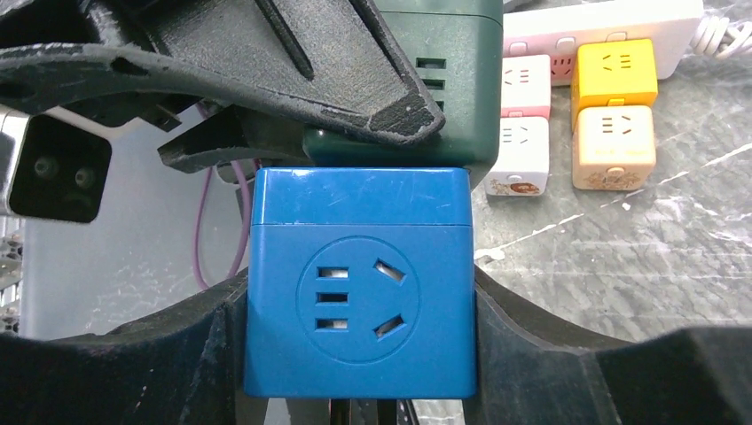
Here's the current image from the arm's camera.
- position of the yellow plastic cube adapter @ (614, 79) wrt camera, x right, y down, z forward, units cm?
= 20.0, -11.4, 32.9
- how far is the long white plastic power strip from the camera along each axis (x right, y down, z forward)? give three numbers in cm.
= 14.9, -16.3, 34.6
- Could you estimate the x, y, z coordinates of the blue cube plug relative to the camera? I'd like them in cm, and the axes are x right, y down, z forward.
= -0.5, 2.0, 9.4
